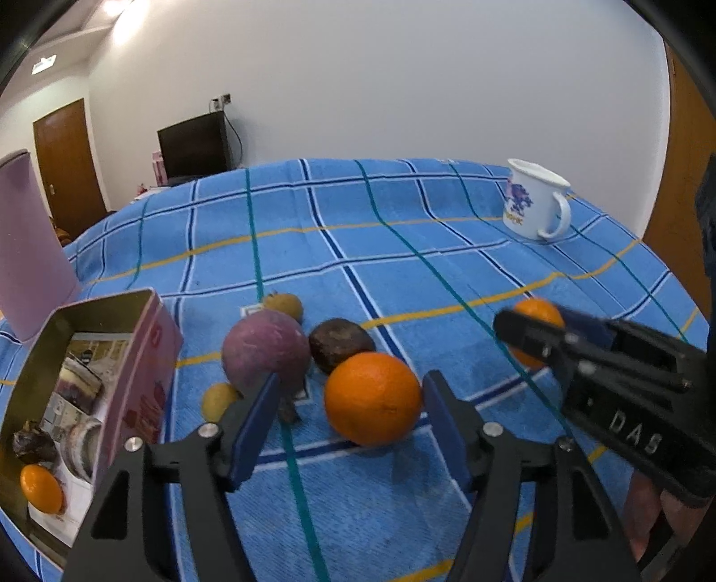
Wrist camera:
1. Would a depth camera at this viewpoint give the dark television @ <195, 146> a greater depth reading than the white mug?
yes
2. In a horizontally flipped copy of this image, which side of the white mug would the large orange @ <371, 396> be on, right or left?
right
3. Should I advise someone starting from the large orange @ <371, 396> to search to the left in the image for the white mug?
no
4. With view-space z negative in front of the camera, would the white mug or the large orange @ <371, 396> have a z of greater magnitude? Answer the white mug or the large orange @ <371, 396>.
the white mug
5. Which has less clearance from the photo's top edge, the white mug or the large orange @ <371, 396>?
the white mug
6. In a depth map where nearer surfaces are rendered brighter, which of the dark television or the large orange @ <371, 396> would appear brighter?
the large orange
